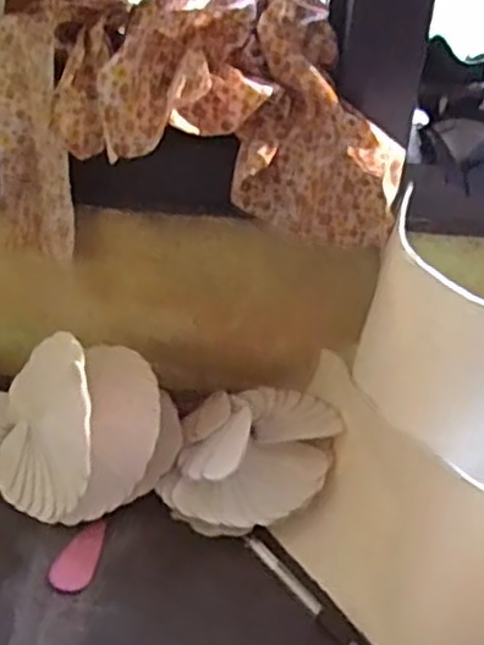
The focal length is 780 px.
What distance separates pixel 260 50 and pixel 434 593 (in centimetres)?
38.8

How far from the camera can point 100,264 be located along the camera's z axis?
0.660 m

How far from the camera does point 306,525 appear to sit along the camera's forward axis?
0.606 metres

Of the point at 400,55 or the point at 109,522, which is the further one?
the point at 109,522

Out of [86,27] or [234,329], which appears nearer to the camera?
[86,27]

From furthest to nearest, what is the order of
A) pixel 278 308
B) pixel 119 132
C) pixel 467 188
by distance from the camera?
1. pixel 278 308
2. pixel 467 188
3. pixel 119 132

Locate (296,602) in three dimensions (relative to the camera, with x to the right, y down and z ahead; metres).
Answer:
(0.038, 0.196, 0.571)

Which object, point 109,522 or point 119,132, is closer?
point 119,132

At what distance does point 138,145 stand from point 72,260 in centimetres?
16.1

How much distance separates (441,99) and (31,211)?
0.343 meters

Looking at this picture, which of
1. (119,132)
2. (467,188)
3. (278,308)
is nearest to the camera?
(119,132)

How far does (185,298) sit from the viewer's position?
0.680 metres

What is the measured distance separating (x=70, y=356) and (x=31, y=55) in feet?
0.741

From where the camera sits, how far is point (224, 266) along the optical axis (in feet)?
2.164

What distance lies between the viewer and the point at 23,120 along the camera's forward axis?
60.1 centimetres

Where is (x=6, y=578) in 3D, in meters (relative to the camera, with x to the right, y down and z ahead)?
(-0.170, 0.183, 0.579)

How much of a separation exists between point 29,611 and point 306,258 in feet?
1.109

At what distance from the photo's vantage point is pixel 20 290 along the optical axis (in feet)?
2.270

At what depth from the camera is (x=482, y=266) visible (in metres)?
0.656

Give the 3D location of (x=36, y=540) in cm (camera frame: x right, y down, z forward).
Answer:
(-15.6, 16.3, 60.2)

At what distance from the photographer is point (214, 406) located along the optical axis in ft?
2.189

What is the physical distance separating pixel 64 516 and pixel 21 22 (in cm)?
37.1

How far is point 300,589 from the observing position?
1.902 ft
